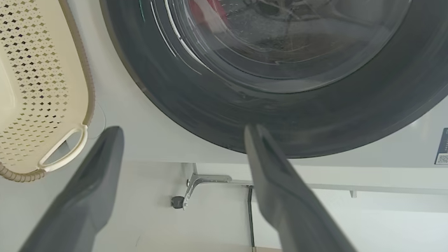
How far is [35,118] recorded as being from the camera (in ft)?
1.36

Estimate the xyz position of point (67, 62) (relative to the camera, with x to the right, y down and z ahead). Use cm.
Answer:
(-21.1, -8.4, 39.2)

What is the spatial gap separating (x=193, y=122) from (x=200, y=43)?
10.0cm

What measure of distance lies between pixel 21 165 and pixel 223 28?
304mm

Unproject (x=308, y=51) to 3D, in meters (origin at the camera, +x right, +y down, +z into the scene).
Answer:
(0.101, -0.090, 0.381)

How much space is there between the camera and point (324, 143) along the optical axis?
0.40 meters

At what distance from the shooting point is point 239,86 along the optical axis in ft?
1.31

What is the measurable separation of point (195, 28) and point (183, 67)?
0.167 feet

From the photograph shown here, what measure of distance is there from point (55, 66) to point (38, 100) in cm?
6.1

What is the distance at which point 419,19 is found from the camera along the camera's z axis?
13.16 inches

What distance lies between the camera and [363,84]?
0.38 m

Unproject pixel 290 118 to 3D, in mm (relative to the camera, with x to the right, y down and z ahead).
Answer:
(80, -10, 396)

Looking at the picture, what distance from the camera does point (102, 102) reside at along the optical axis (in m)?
0.43

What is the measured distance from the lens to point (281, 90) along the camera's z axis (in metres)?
0.40

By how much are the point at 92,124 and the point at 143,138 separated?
0.08m

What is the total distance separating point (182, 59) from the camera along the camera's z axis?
379 millimetres

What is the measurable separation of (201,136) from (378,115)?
20.5cm

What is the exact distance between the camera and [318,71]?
1.270ft
